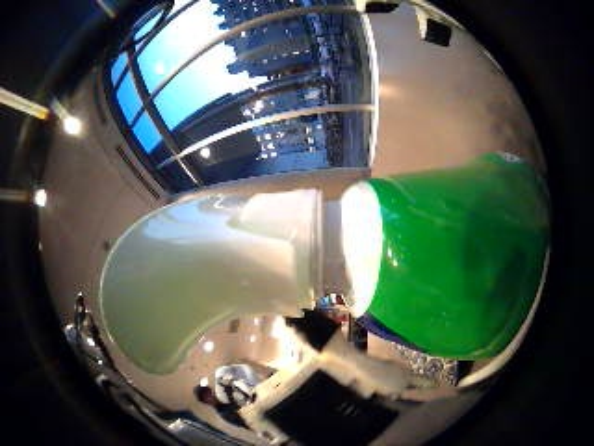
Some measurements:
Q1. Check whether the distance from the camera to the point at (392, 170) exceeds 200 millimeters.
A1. yes

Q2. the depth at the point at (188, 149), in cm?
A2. roughly 182 centimeters

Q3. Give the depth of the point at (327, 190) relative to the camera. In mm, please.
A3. roughly 1599 millimeters

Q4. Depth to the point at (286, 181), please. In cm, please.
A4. roughly 174 centimeters

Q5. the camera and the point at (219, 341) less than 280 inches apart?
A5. yes

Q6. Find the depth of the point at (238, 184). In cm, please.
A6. roughly 193 centimeters

